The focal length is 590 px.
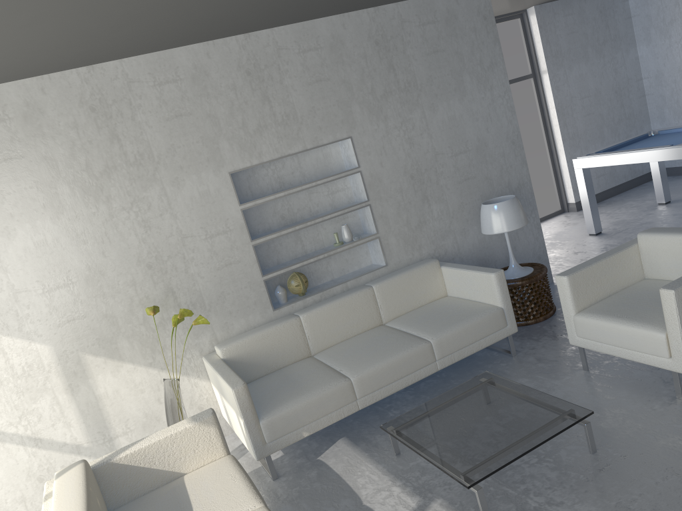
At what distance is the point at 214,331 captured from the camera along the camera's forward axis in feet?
12.8

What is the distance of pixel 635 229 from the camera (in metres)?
5.92

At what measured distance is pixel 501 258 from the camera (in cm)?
484

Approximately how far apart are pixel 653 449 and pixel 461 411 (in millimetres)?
872

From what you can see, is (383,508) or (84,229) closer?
(383,508)

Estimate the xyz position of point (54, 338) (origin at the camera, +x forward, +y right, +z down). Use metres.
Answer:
(3.51, -1.70, 0.49)

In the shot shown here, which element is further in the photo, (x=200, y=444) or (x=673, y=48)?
(x=673, y=48)

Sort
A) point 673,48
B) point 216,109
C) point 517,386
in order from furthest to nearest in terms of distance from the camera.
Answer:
point 673,48 → point 216,109 → point 517,386

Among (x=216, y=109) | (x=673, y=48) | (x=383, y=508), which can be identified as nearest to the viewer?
(x=383, y=508)

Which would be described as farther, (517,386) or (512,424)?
(517,386)

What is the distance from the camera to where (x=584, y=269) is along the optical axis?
3.39 m

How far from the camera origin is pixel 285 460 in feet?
11.3

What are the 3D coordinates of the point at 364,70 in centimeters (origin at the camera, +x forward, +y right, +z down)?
(423, 17, -132)

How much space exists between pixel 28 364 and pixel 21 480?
69 centimetres

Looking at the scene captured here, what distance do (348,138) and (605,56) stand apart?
4.82m

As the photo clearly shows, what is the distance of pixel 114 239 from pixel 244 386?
4.16 ft

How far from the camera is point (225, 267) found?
390cm

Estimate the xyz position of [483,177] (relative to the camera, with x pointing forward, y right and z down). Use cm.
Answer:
(472, 114, -62)

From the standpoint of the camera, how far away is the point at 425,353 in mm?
3589

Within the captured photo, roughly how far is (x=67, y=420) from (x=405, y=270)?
94.1 inches

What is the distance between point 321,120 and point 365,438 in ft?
7.02

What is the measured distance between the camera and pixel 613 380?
10.7 feet

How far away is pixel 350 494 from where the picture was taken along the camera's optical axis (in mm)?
2942
